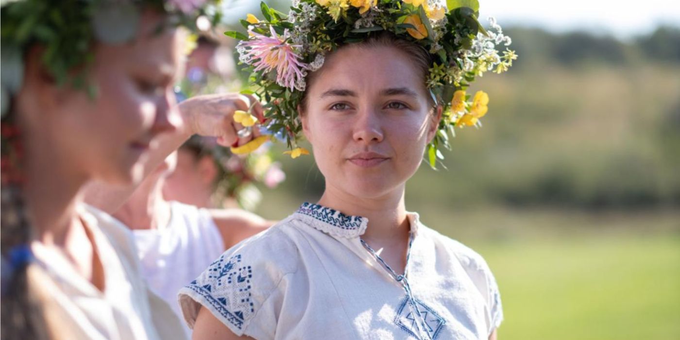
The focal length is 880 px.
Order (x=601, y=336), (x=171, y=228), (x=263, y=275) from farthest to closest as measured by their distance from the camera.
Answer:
(x=601, y=336)
(x=171, y=228)
(x=263, y=275)

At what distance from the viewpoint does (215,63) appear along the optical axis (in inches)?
203

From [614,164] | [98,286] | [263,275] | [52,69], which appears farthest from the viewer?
[614,164]

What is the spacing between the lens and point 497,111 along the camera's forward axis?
28.7 meters

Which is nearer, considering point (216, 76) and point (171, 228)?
point (171, 228)

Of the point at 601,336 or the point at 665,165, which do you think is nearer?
the point at 601,336

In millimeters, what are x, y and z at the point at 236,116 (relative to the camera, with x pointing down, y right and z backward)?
(-174, -337, -2859)

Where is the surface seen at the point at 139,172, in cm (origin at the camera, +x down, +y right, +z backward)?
(1, -40, -177)

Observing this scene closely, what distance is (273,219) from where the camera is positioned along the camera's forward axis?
2059 centimetres

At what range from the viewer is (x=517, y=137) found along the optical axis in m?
28.1

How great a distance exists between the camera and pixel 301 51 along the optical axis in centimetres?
280

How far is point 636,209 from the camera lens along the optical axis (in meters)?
26.1

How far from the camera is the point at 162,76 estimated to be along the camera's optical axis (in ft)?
5.73

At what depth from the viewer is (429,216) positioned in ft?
81.1

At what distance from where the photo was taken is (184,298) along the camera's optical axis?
2.53 meters

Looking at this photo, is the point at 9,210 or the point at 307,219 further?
the point at 307,219

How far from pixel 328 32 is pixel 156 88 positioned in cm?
110

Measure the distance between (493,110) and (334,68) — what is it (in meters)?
26.3

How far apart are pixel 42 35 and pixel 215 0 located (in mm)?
511

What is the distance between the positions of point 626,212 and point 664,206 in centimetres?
122

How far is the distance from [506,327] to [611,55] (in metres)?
17.8

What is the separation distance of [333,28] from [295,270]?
0.78m

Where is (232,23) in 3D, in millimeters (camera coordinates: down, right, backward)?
(-374, -274, -2244)
